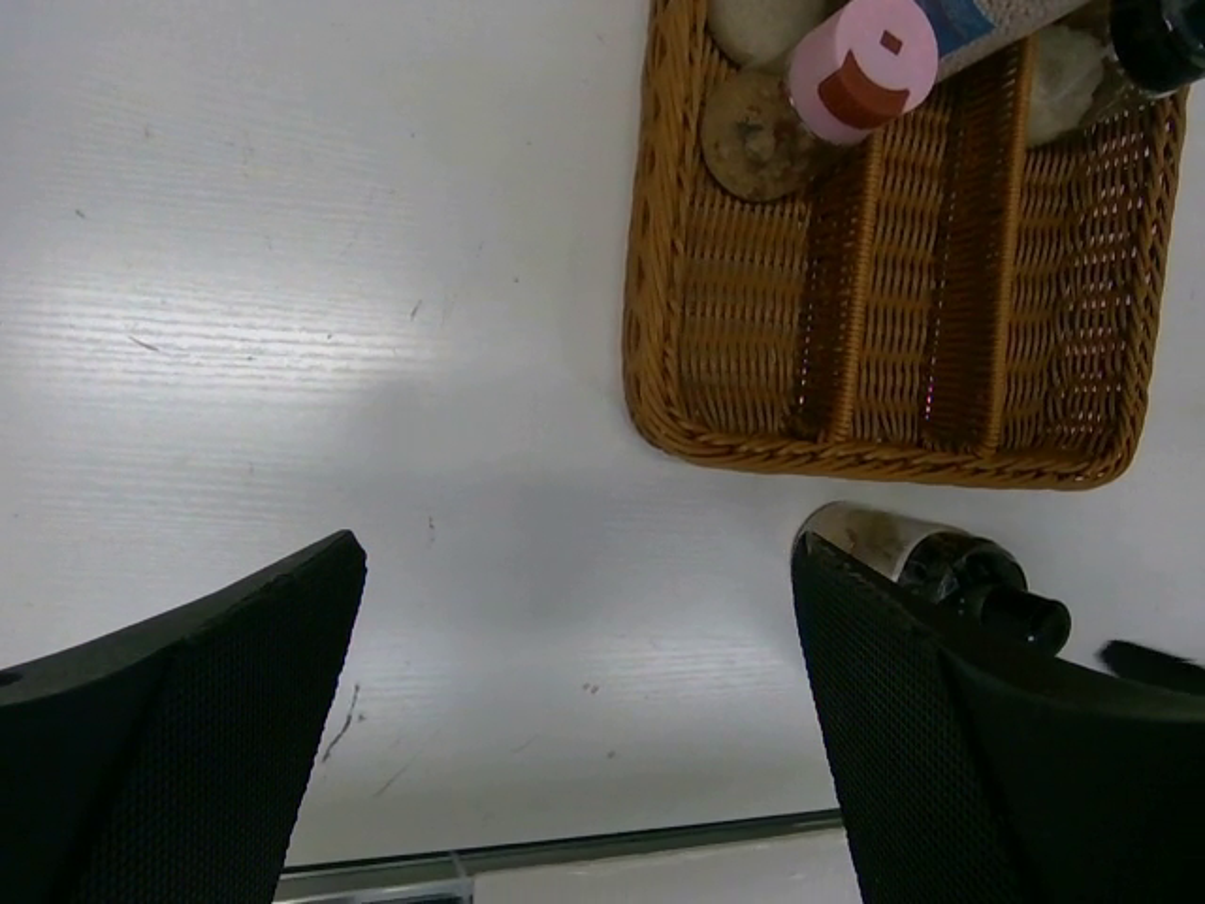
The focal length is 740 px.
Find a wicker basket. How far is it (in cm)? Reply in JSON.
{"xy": [938, 319], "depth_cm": 41.5}
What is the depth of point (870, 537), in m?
0.368
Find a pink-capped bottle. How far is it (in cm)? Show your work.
Position in the image: (863, 70)
Edges: (793, 54), (852, 146)
Size in the image = √((852 − 793)² + (146 − 54)²) = 109 px
True size ≈ 4.3 cm
Distance from the camera = focal length × true size ÷ size in the image = 740 × 4.3 ÷ 109 = 29.2 cm
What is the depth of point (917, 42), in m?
0.281
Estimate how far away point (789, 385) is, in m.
0.402
